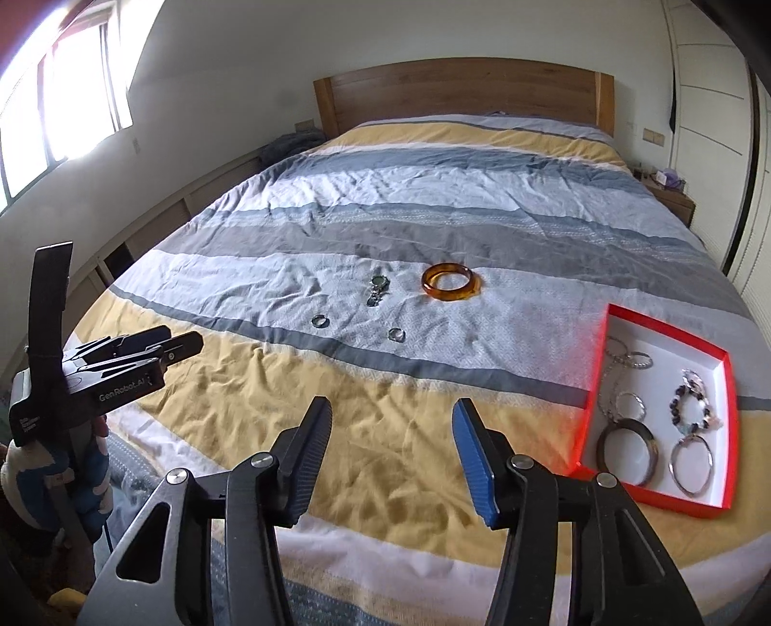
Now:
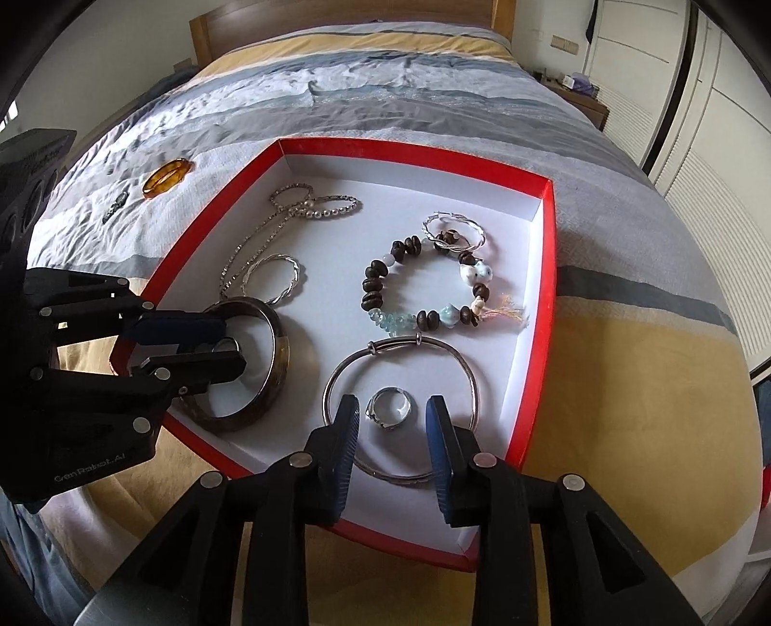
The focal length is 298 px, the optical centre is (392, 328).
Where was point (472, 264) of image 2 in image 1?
[702, 398]
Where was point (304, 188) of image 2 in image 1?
[619, 342]
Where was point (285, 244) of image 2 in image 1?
[626, 383]
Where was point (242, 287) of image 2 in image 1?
[618, 411]
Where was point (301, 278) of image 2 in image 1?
[644, 407]
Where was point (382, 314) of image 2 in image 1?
[681, 426]
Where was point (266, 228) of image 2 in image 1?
[612, 371]
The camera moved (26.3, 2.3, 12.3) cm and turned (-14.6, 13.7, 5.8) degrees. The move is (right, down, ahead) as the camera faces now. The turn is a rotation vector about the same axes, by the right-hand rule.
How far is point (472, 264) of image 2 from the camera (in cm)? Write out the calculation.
Match in image 1: (702, 398)
Lens distortion: too large to triangulate
Estimated depth ≈ 16.0 cm
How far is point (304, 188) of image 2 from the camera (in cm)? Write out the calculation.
Match in image 1: (619, 342)
Lens distortion: too large to triangulate
Estimated depth ≈ 20.8 cm
